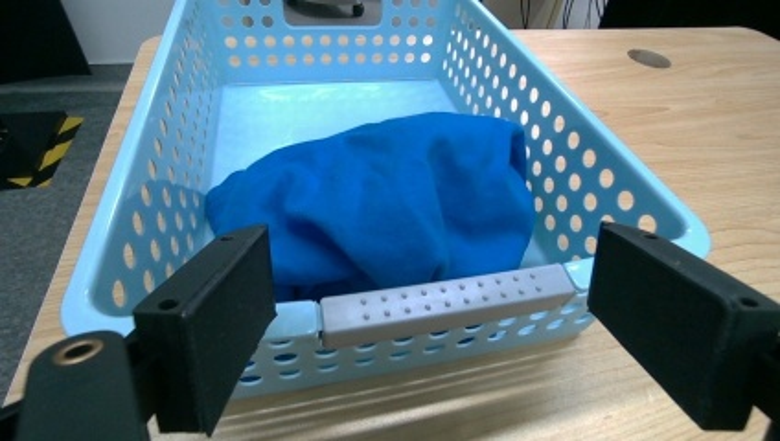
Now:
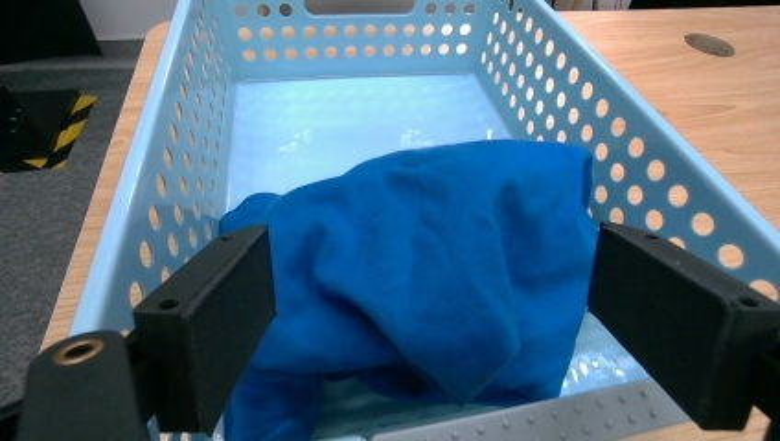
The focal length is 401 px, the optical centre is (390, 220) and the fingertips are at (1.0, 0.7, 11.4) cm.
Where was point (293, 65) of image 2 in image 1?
[274, 70]
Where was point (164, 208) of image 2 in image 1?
[154, 188]
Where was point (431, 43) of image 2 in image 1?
[398, 52]
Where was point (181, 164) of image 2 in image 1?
[170, 155]
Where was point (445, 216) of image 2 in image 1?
[390, 162]
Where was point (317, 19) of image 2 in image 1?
[295, 30]
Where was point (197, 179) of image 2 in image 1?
[184, 171]
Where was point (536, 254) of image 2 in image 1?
[469, 201]
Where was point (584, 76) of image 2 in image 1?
[520, 70]
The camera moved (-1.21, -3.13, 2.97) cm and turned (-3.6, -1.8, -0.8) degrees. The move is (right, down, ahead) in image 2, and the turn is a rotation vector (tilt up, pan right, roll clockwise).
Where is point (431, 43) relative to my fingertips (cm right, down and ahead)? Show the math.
Same point in image 1: (398, 52)
Lens distortion: small
Corrected for the turn = (398, 52) rotated by (3.6, 1.8, 0.8) degrees = (414, 22)
Parallax in y = 22 - 43 = -21 px
Pixels from centre = 22 - 220 = -198 px
Depth = (focal length * move down - pixels from centre * move ahead) / parallax = (401 * (-3.13) - (-198) * 2.97) / (-21) = (-1255.13 - (-588.06)) / (-21) = -667.07 / (-21) = 31.8 cm
Right of the camera: about 3.3 cm
Down from the camera: about -14.2 cm
Offset = (right, down, depth) - fingertips = (3.3, -14.2, 31.8) - (1.0, 0.7, 11.4) = (2.3, -14.9, 20.4) cm
Is that point where the fingertips would close? no
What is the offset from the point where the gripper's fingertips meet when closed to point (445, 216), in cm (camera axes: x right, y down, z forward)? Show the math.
Same point in image 1: (390, 162)
Lens distortion: small
Corrected for the turn = (390, 162) rotated by (3.6, 1.8, 0.8) degrees = (404, 136)
Parallax in y = 136 - 216 = -80 px
Pixels from centre = 136 - 220 = -84 px
Depth = (focal length * move down - pixels from centre * move ahead) / parallax = (401 * (-3.13) - (-84) * 2.97) / (-80) = (-1255.13 - (-249.48)) / (-80) = -1005.65 / (-80) = 12.6 cm
Right of the camera = (x - centre x) * depth / focal length = (445 - 390) * 12.6 / 401 = 1.7 cm
Down from the camera = (y - centre y) * depth / focal length = (216 - 220) * 12.6 / 401 = -0.1 cm
Offset = (right, down, depth) - fingertips = (1.7, -0.1, 12.6) - (1.0, 0.7, 11.4) = (0.7, -0.8, 1.2) cm
Is that point where the fingertips would close? maybe
